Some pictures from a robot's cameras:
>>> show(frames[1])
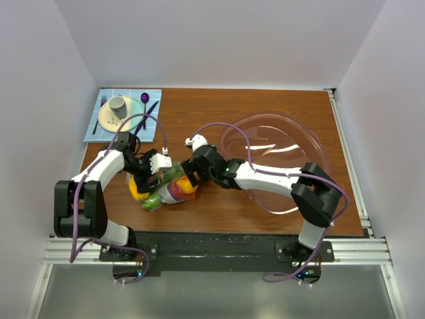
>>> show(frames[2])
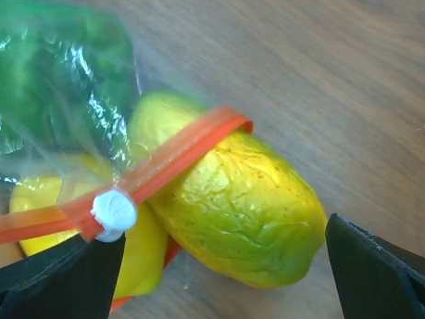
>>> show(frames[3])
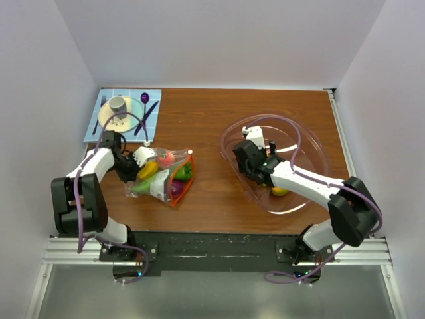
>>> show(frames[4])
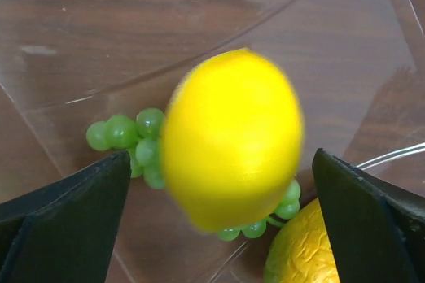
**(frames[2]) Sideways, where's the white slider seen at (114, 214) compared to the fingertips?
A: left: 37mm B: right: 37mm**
A

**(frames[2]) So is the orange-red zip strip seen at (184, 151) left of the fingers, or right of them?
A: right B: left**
B

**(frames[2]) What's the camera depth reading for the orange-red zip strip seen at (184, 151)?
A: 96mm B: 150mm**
B

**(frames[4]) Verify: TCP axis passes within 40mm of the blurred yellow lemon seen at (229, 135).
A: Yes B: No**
A

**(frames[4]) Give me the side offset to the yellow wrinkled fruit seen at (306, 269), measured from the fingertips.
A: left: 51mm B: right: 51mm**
B

